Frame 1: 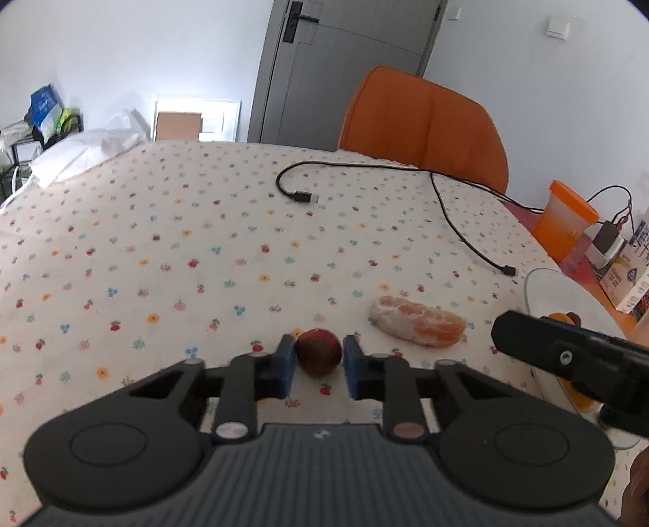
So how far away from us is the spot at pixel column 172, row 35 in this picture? approximately 100.9 cm
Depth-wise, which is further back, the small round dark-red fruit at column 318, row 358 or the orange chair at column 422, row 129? the orange chair
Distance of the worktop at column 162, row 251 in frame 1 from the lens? approximately 20.4 cm
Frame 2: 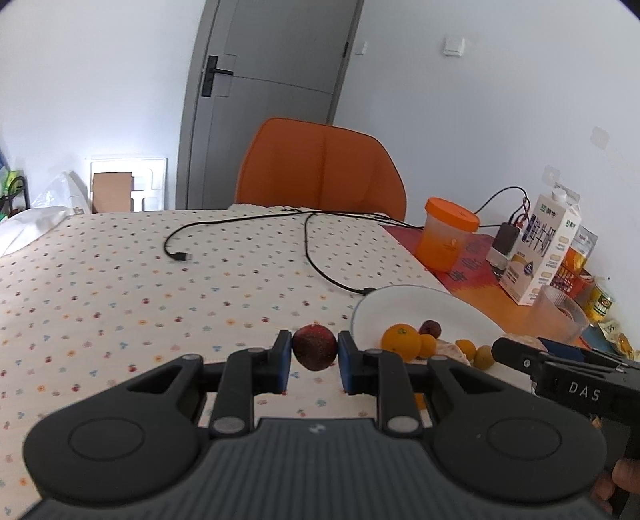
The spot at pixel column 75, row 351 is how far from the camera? approximately 19.3 cm
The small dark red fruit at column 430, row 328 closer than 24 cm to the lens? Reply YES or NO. NO
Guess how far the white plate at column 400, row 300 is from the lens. approximately 33.0 cm
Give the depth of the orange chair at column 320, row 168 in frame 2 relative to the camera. approximately 77.4 cm
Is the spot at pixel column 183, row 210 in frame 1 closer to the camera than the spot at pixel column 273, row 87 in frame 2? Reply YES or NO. YES
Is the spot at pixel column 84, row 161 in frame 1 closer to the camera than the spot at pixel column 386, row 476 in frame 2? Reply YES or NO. NO
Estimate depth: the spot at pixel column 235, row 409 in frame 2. approximately 6.6 cm
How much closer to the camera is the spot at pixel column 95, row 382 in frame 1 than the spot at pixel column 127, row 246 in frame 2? 22.5 cm
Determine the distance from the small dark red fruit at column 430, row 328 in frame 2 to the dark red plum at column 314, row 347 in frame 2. approximately 20.8 cm
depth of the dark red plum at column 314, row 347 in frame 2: approximately 13.9 cm
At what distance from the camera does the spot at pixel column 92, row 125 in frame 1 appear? approximately 117.7 cm
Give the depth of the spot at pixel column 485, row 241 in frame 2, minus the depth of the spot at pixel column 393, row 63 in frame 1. -60.2 cm
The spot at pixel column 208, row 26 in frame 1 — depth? approximately 103.6 cm
